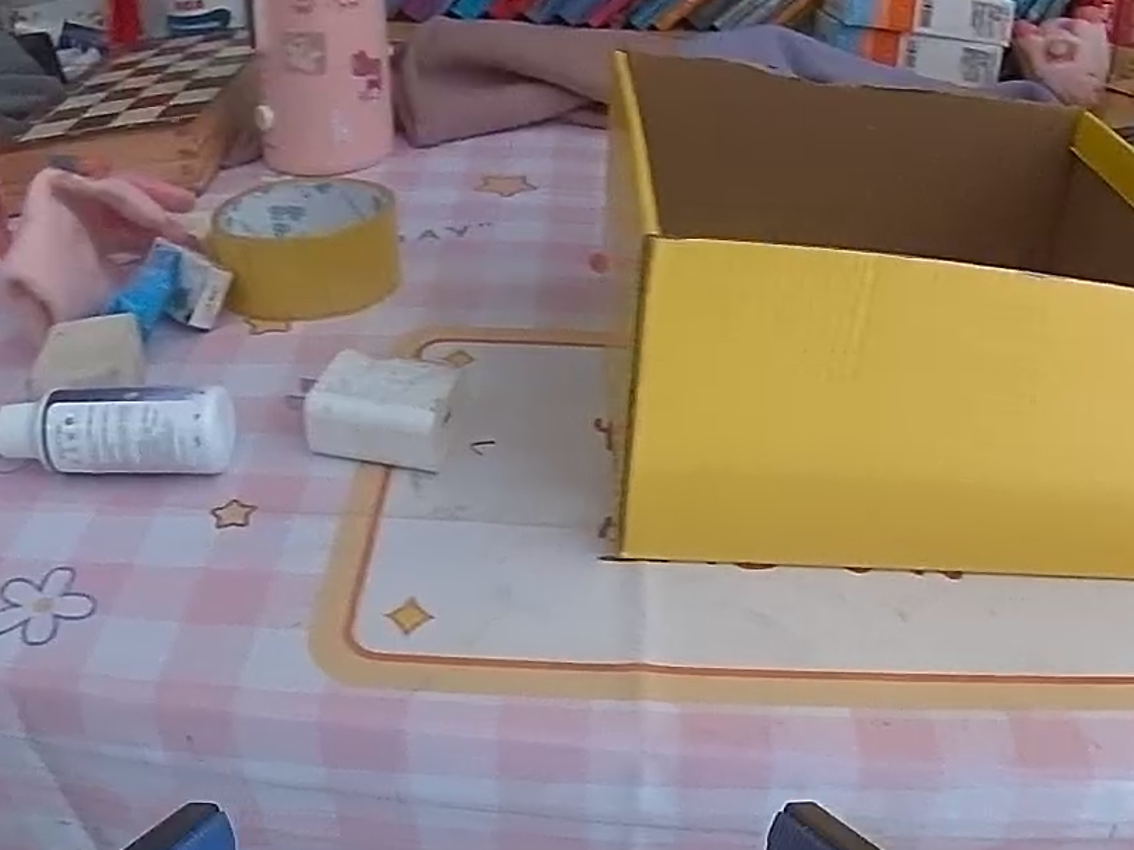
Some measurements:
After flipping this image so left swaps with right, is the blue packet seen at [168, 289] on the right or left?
right
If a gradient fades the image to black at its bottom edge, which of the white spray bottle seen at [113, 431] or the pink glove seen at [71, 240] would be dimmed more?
the white spray bottle
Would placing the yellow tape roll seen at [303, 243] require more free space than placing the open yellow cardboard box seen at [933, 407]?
no
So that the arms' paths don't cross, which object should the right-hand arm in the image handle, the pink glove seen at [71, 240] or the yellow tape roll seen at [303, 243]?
the yellow tape roll
